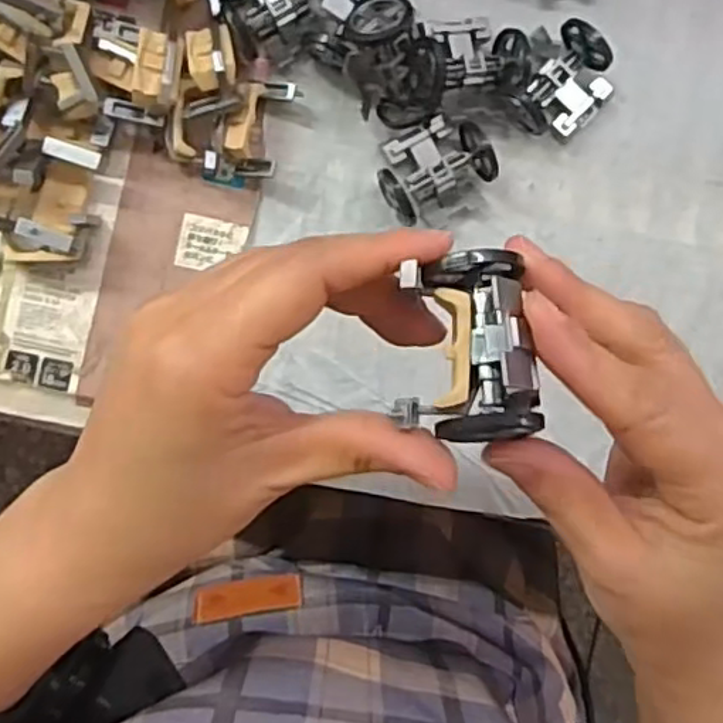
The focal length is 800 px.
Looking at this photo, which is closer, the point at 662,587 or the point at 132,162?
the point at 662,587

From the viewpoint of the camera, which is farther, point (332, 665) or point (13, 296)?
point (13, 296)

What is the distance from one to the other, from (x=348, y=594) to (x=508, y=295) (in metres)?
0.259

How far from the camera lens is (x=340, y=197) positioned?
1.167 feet

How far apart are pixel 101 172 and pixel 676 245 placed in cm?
26.2

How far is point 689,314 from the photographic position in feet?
1.208

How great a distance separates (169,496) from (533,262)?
11.5cm

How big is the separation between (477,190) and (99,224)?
0.546ft

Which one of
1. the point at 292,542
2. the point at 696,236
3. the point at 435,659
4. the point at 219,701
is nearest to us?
the point at 219,701

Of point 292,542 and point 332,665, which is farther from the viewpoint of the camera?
point 292,542

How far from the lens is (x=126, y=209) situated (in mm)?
349

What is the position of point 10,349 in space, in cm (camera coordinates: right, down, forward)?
(-15.1, -0.5, 34.8)

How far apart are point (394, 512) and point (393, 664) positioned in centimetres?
16.2

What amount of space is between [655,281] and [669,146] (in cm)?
6.4

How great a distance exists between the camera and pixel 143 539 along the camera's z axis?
221 mm

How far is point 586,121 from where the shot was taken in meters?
0.354

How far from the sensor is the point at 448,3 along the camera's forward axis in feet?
1.159

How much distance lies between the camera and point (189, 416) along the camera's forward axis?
0.644ft

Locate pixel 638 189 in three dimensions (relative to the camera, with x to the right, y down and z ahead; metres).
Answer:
(0.130, -0.081, 0.365)

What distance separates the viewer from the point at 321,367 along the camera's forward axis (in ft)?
1.177

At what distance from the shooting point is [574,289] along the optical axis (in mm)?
215

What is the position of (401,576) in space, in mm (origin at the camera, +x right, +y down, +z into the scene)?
(24, 126, 472)

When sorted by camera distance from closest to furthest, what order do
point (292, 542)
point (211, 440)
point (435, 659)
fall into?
point (211, 440)
point (435, 659)
point (292, 542)
